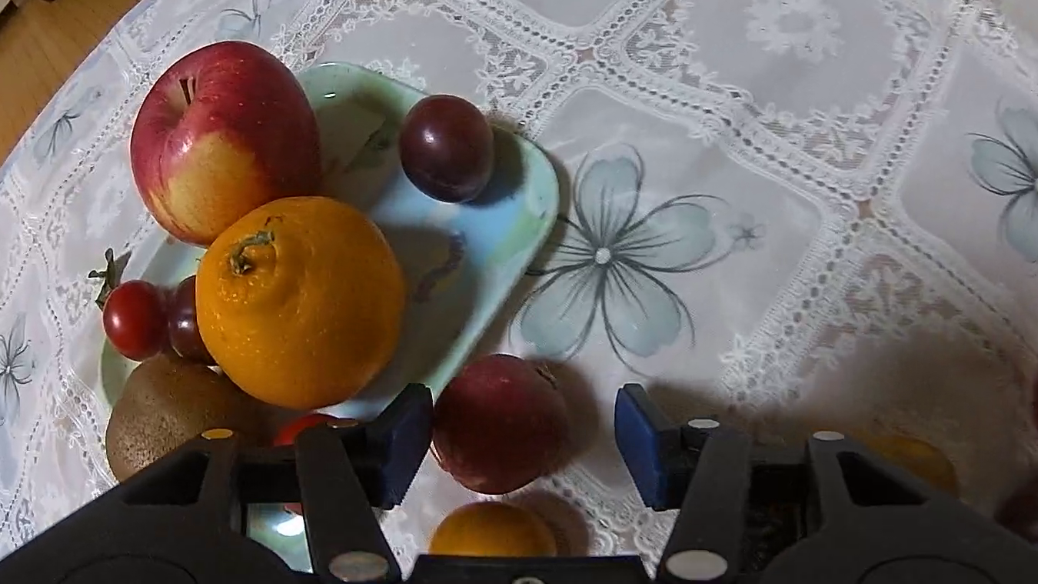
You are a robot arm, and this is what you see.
Input: A puck slides from the brown fuzzy kiwi horizontally toward the right border of the image. Will it go over the image's central vertical line?
Output: yes
Input: With x counting up from the image's left edge, would assigning the brown fuzzy kiwi's x to the dark wrinkled round fruit at (445,141) by mistake give an x that is too large or too small?
Output: too small
Input: If this image were projected onto a thin translucent screen, which side of the red-and-yellow apple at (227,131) would the dark wrinkled round fruit at (445,141) seem to be on, right or left, to someone standing beside the projector?
Output: right
Input: Does the right side of the frame lie nearer to the red-and-yellow apple than the left side does?
Output: no
